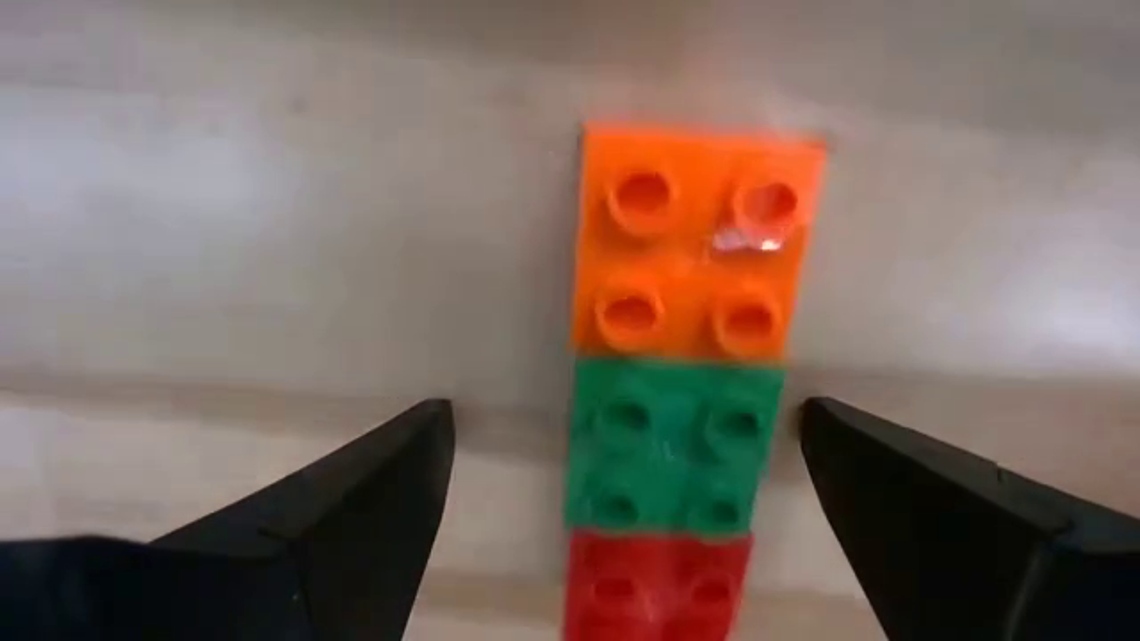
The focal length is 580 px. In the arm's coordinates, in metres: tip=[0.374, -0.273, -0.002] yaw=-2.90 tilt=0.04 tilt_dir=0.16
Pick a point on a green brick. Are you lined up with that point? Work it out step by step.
Green brick: at (674, 421)
Where the gripper would land: (636, 419)
Error right in the image ~ 0.004 m
Error up in the image ~ 0.011 m
Image right, in the arm's axes = (cos(yaw), sin(yaw)) = (cos(-2.90), sin(-2.90)) = (-0.971, -0.239)
Image up, in the arm's axes = (-sin(yaw), cos(yaw)) = (0.239, -0.971)
Move = error right * image right + error up * image up = 0.004 * (-0.971, -0.239) + 0.011 * (0.239, -0.971) = (-0.001, -0.012) m
Goal = tip + move = (0.374, -0.273) + (-0.001, -0.012) = (0.373, -0.285) m
Length of the move = sqrt((-0.001)**2 + (-0.012)**2) = 0.012 m
Lined up (within 0.02 m)? 0.012 < 0.02, so yes
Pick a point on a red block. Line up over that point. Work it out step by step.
Red block: at (654, 584)
Where the gripper would land: (636, 419)
Error right in the image ~ 0.003 m
Error up in the image ~ -0.022 m
Image right, in the arm's axes = (cos(yaw), sin(yaw)) = (cos(-2.90), sin(-2.90)) = (-0.971, -0.239)
Image up, in the arm's axes = (-sin(yaw), cos(yaw)) = (0.239, -0.971)
Move = error right * image right + error up * image up = 0.003 * (-0.971, -0.239) + (-0.022) * (0.239, -0.971) = (-0.008, 0.021) m
Goal = tip + move = (0.374, -0.273) + (-0.008, 0.021) = (0.366, -0.252) m
Length of the move = sqrt((-0.008)**2 + 0.021**2) = 0.022 m
Already lined up (within 0.02 m)? 0.022 >= 0.02, so no
